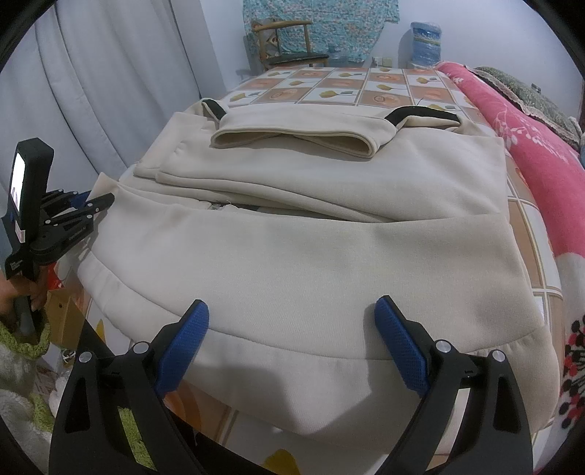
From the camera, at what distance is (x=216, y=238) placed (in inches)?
6.07

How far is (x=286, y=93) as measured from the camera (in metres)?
0.379

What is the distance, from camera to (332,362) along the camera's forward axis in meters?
0.095

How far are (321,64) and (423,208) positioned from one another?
1.561 meters

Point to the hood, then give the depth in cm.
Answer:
(305,119), 20.8 cm

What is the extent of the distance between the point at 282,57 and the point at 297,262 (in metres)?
1.716

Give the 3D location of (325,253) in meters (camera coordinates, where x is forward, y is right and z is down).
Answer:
(0.133, 0.021, 0.007)

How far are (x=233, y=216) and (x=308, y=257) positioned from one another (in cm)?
6.6

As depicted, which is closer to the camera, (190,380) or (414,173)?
(190,380)

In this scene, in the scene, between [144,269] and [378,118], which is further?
[378,118]

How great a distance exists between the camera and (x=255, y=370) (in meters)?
0.098

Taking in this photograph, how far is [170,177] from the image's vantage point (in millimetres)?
213

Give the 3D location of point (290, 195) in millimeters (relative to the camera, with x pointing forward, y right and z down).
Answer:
(157, 0, -32)

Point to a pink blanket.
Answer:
(530, 154)

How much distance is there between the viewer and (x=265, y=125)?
0.210 m

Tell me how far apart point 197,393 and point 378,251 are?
143mm

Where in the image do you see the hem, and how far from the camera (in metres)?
(293, 365), 0.097 metres

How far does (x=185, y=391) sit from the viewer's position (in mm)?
110

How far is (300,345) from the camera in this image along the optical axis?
10.3 cm

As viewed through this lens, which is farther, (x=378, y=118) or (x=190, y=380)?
(x=378, y=118)
